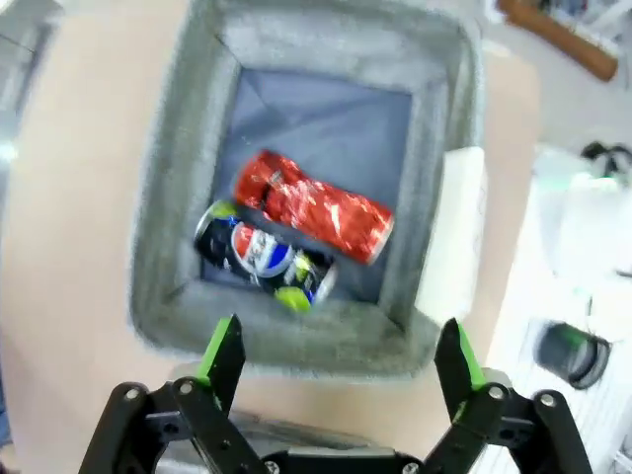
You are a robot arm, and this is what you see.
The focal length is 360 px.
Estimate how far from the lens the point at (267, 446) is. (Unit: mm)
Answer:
282 millimetres.
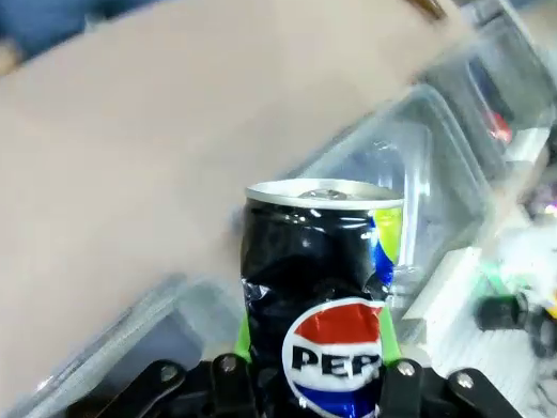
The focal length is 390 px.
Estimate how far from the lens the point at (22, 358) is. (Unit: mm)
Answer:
317 millimetres.
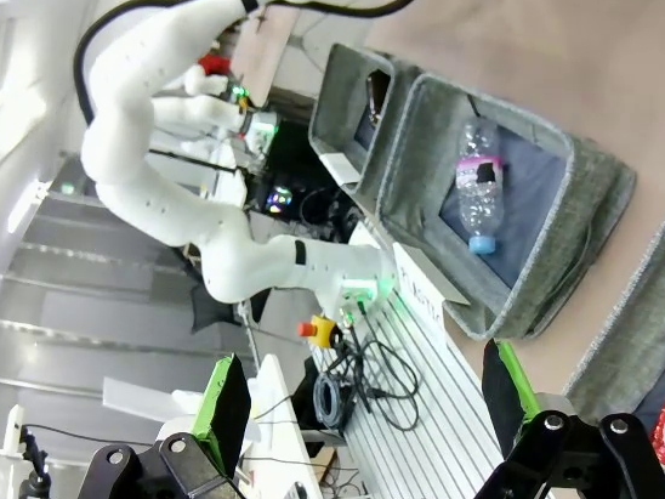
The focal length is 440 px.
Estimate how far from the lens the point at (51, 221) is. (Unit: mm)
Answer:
4097 millimetres.
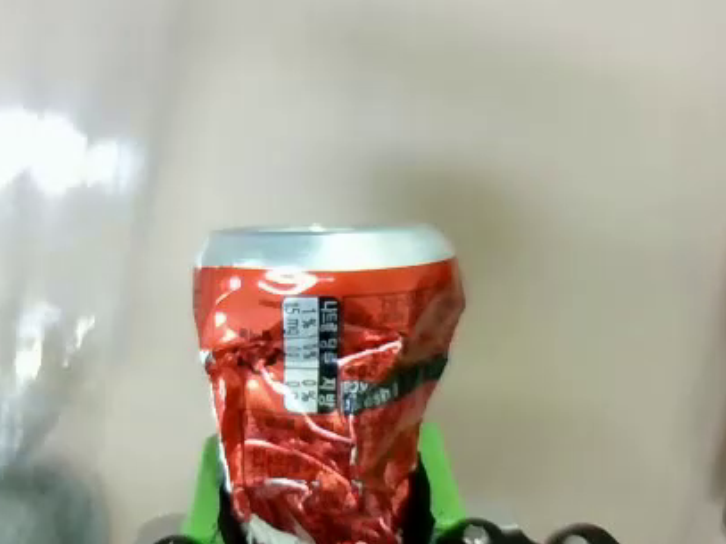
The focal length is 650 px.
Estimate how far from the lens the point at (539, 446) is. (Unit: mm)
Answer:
263 millimetres.
